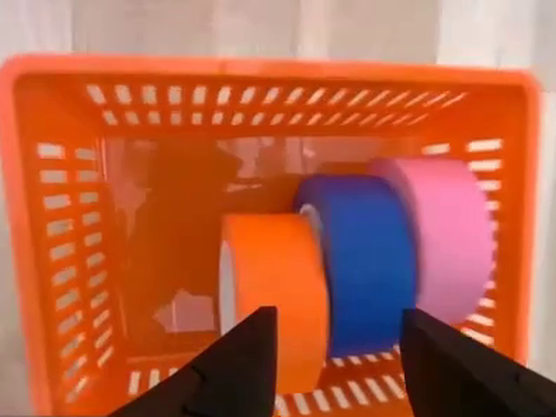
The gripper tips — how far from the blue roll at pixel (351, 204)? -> About 43 millimeters from the blue roll at pixel (351, 204).
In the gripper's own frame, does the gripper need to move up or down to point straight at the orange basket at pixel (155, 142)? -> For pointing at the orange basket at pixel (155, 142), the required vertical shift in the end effector's frame is up.
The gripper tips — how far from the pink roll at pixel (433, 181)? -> About 58 millimeters from the pink roll at pixel (433, 181).
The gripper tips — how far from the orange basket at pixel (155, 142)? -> About 103 millimeters from the orange basket at pixel (155, 142).
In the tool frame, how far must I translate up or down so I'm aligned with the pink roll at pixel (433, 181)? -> The gripper's vertical error to the pink roll at pixel (433, 181), expressed in its own frame, is 27 millimeters up.
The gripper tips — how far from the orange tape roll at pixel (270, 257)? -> About 31 millimeters from the orange tape roll at pixel (270, 257).
